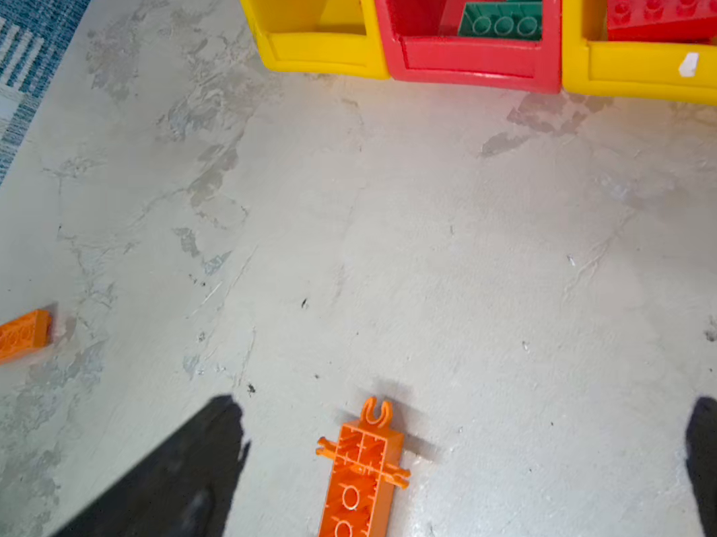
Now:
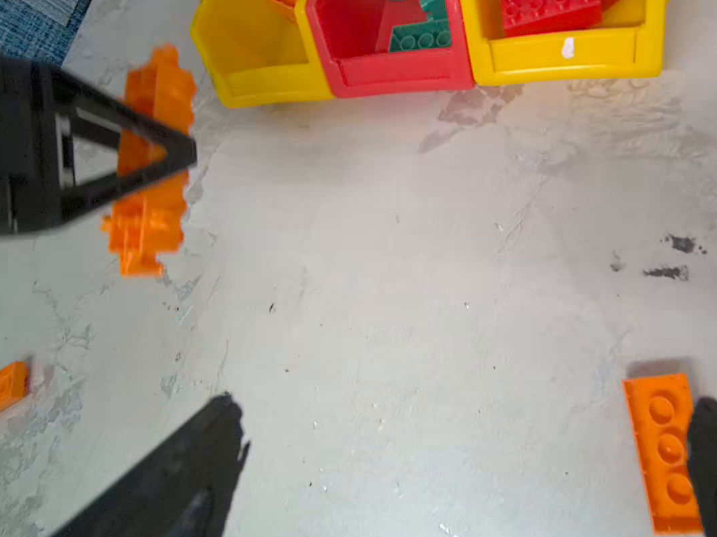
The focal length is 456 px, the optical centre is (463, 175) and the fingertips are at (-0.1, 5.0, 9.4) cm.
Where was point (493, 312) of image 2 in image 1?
[556, 360]
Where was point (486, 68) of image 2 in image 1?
[580, 74]
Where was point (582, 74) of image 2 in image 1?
[699, 98]
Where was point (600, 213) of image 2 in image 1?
[697, 267]
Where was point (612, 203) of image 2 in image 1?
[714, 257]
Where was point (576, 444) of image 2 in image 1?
[642, 533]
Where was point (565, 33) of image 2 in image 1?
[687, 45]
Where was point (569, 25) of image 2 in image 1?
[692, 34]
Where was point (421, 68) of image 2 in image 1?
[498, 61]
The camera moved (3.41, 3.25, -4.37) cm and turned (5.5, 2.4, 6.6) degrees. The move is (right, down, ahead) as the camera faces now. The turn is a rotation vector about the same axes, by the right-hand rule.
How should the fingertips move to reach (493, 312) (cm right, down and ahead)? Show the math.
Match in image 1: (556, 360)
Lens distortion: small
With the camera's turn undone = (556, 360) rotated by (-5.5, -2.4, -6.6) degrees = (564, 400)
Shift in y = 400 − 312 = 88 px
Pixels from centre = 400 − 175 = 225 px
Depth = (focal length × move down − pixels from centre × move ahead) / shift = (456 × 3.25 − 225 × (-4.37)) / 88 = (1482 − (-983.25)) / 88 = 2465.25 / 88 = 28.0 cm
Right of the camera ≈ 1.8 cm
Down from the camera ≈ 7.9 cm
From the fingertips = (right, down, depth) − fingertips = (1.8, 7.9, 28.0) − (-0.1, 5.0, 9.4) = (1.9, 2.9, 18.6) cm
Between the fingers? no
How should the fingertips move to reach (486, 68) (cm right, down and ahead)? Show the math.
Match in image 1: (580, 74)
Lens distortion: small
With the camera's turn undone = (580, 74) rotated by (-5.5, -2.4, -6.6) degrees = (548, 108)
Shift in x = 548 − 486 = 62 px
Pixels from centre = 548 − 463 = 85 px
Depth = (focal length × move right − pixels from centre × move ahead) / shift = (456 × 3.41 − 85 × (-4.37)) / 62 = (1554.96 − (-371.45)) / 62 = 1926.41 / 62 = 31.1 cm
Right of the camera ≈ 1.5 cm
Down from the camera ≈ -6.8 cm
From the fingertips = (right, down, depth) − fingertips = (1.5, -6.8, 31.1) − (-0.1, 5.0, 9.4) = (1.6, -11.8, 21.7) cm
Between the fingers? no
